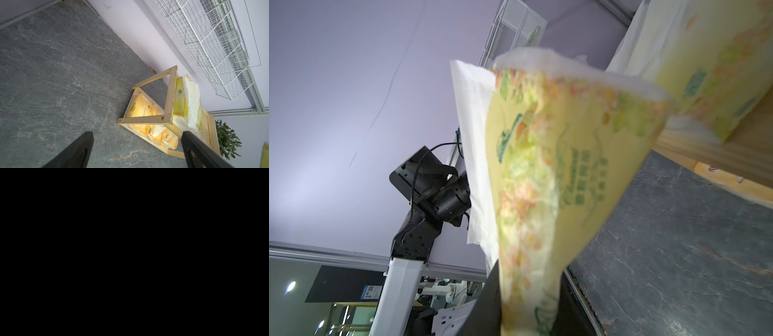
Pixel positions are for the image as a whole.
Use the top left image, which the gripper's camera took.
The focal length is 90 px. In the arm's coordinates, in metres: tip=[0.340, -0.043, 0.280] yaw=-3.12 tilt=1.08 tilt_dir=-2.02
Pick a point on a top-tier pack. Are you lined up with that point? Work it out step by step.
Top-tier pack: at (179, 100)
Going straight down, the gripper lands at: (77, 131)
Offset right in the image ~ 0.150 m
Offset up in the image ~ 0.064 m
Image right, in the arm's axes = (cos(yaw), sin(yaw)) = (cos(-3.12), sin(-3.12)) = (-1.000, -0.022)
Image up, in the arm's axes = (-sin(yaw), cos(yaw)) = (0.022, -1.000)
Move = offset right * image right + offset up * image up = 0.150 * (-1.000, -0.022) + 0.064 * (0.022, -1.000) = (-0.149, -0.067) m
Target = tip + move = (0.340, -0.043) + (-0.149, -0.067) = (0.191, -0.110) m
Distance to move = sqrt((-0.149)**2 + (-0.067)**2) = 0.163 m
Lined up (within 0.02 m)? 0.163 >= 0.02, so no
